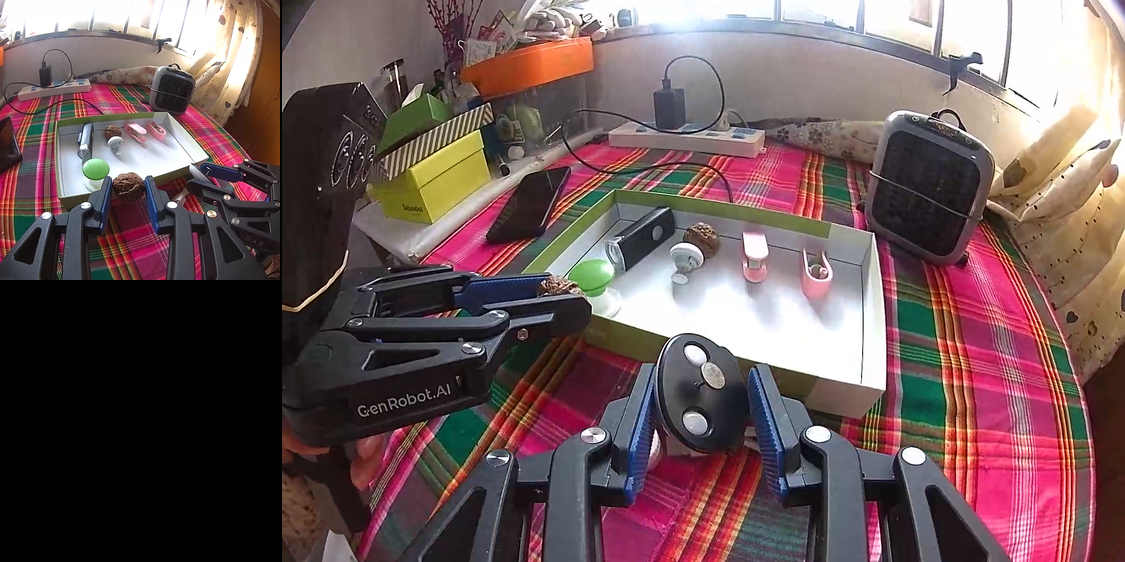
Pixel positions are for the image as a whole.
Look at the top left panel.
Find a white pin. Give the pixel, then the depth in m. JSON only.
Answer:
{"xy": [115, 144], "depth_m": 0.215}

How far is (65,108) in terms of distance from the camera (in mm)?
292

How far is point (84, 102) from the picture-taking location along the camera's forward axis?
331 millimetres

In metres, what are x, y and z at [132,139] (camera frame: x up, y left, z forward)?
(0.001, 0.014, 0.256)

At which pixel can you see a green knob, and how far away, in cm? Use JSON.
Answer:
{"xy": [96, 169], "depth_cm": 15.0}

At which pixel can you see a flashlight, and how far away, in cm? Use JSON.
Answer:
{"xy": [86, 140], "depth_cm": 18.8}

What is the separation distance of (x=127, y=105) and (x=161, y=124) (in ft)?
0.372

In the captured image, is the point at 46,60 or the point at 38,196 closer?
the point at 38,196

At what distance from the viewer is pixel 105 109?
323 millimetres

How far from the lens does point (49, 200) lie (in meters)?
0.130

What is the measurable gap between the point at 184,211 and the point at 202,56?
0.674 m

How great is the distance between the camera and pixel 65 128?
0.213 meters

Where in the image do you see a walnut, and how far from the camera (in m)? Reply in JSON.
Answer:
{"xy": [128, 189], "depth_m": 0.105}

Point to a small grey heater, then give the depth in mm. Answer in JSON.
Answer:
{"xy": [172, 90], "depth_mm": 334}

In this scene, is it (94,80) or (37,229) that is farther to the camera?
(94,80)

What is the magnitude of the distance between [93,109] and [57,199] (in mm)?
234

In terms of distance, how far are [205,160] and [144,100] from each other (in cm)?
26.4

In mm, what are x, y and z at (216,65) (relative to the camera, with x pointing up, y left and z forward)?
(357, -372, 484)

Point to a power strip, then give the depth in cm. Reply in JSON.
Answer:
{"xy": [55, 90], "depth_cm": 33.3}

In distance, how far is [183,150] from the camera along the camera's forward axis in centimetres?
26.9

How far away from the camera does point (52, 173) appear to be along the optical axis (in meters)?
0.160

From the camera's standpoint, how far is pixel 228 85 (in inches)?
27.39

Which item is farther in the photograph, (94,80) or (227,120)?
(227,120)
